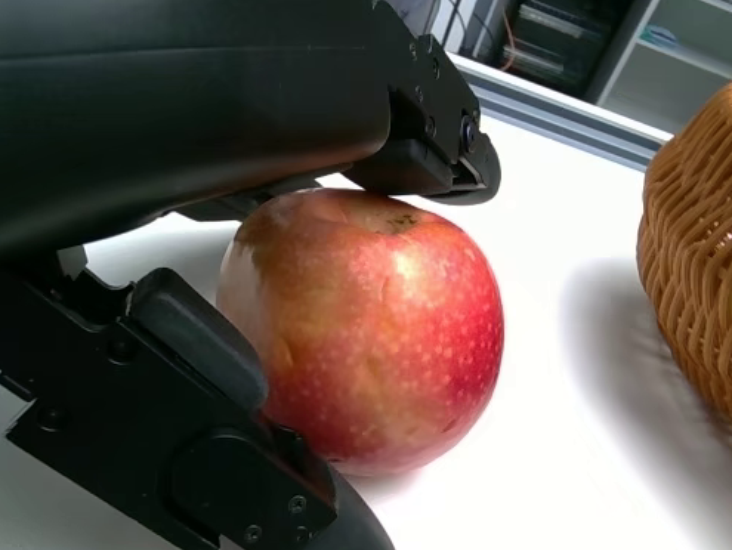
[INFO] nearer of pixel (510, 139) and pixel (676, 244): Pixel (676, 244)
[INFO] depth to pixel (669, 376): 21.1 centimetres
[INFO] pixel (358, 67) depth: 8.7 centimetres
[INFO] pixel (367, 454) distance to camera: 11.8 centimetres
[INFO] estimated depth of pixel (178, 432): 8.5 centimetres
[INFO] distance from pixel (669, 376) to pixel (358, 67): 18.1 centimetres
